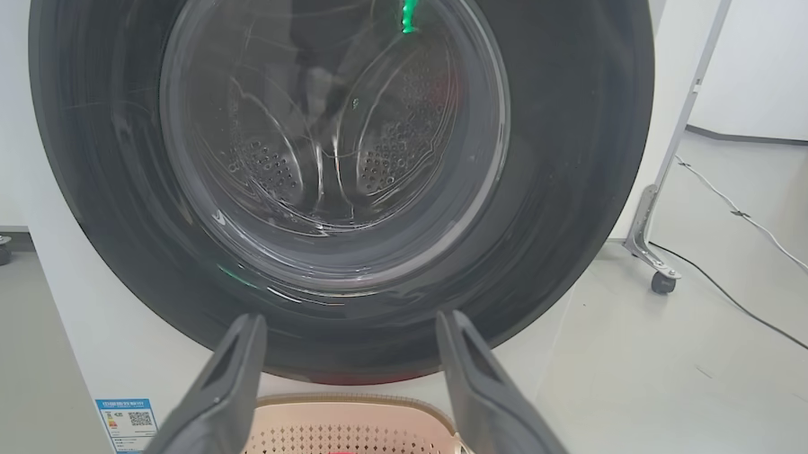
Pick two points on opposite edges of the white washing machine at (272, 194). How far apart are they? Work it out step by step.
Physical size ≈ 53.7 cm
Opposite edges: (22, 194), (628, 194)
Size in pixels = 628 - 22 = 606 px
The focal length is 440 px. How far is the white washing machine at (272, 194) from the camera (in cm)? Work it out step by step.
Depth = focal length · physical size / size in pixels = 440 · 53.7 / 606 = 39.0 cm
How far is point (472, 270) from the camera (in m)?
0.41
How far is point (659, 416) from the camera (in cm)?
82.3
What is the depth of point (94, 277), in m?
0.47
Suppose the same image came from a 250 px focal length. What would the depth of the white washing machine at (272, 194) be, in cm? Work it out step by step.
Depth = focal length · physical size / size in pixels = 250 · 53.7 / 606 = 22.2 cm
